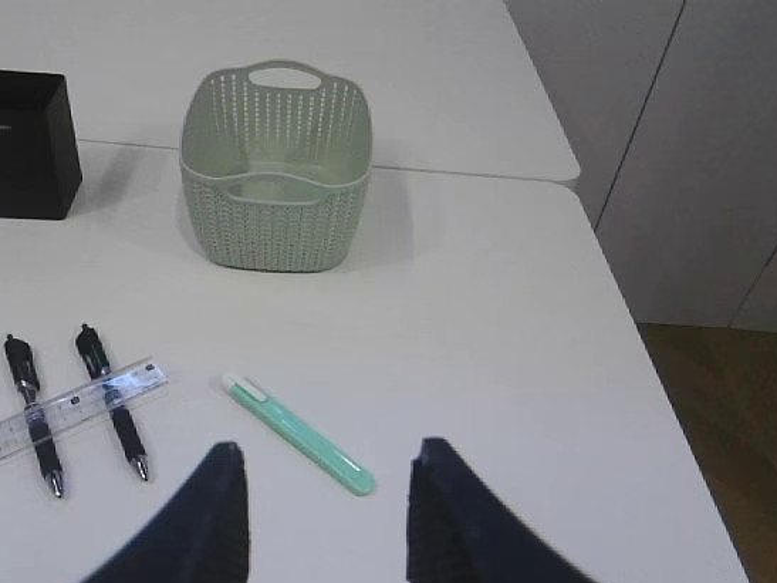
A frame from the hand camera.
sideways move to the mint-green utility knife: 12 mm left
